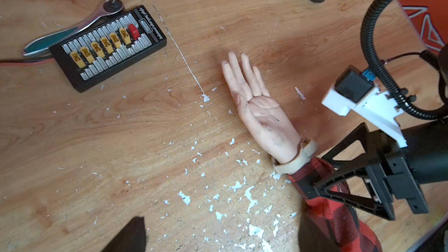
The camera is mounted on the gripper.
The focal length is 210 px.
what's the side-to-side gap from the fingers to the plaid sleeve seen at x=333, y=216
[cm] To be in line with the plaid sleeve seen at x=333, y=216, the fingertips should slide 15.5 cm right.
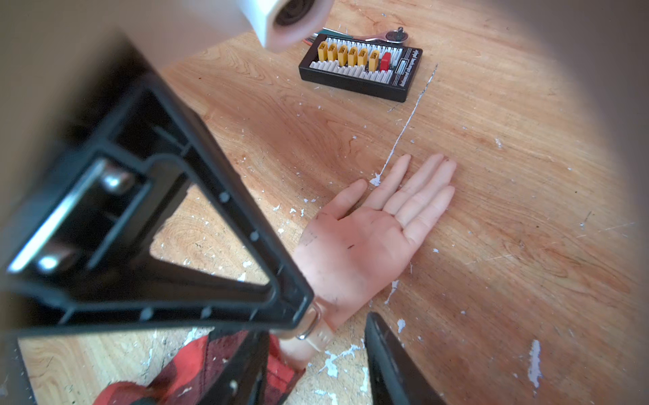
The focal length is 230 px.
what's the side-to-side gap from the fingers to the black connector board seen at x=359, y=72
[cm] To be in line with the black connector board seen at x=359, y=72, the fingertips should slide 4.9 cm right.
